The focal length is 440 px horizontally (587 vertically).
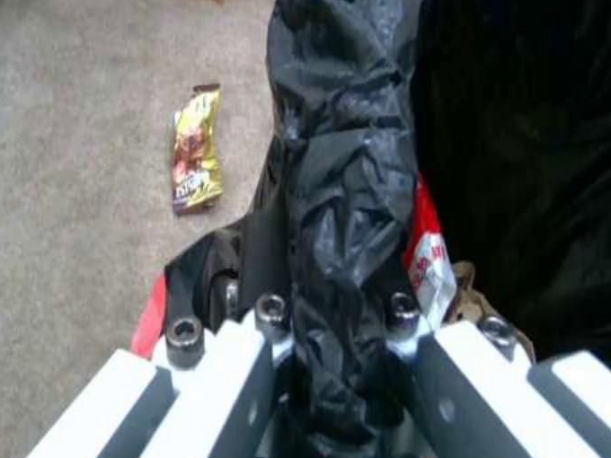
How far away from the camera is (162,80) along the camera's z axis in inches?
29.94

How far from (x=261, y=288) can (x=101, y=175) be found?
0.591 m

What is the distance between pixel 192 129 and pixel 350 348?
2.087 feet

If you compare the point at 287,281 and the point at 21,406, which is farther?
the point at 21,406

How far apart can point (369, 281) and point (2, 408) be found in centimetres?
48.0

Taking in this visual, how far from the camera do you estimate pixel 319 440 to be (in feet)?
0.307

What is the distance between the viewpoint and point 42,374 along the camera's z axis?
457mm

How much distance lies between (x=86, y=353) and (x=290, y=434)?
46.2 cm

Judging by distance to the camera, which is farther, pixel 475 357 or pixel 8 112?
pixel 8 112

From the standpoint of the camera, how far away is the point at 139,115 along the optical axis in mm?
700

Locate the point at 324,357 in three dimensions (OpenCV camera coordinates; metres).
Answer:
(0.004, 0.020, 0.094)

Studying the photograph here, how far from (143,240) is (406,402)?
0.537 meters

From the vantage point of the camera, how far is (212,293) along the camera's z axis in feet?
0.388

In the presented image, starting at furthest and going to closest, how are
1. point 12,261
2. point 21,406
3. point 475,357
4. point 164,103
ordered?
point 164,103 → point 12,261 → point 21,406 → point 475,357

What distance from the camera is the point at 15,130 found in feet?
2.031

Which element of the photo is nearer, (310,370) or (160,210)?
(310,370)

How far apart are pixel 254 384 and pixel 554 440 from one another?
0.049 meters

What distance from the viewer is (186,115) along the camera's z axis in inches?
27.44

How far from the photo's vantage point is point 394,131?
4.19 inches

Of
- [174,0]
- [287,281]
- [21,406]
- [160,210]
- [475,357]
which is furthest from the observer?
[174,0]

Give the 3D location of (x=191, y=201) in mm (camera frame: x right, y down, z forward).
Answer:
(-164, -30, 621)

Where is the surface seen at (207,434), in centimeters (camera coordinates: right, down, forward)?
(-1.6, 2.5, 7.0)

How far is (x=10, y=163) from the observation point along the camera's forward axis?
23.07 inches
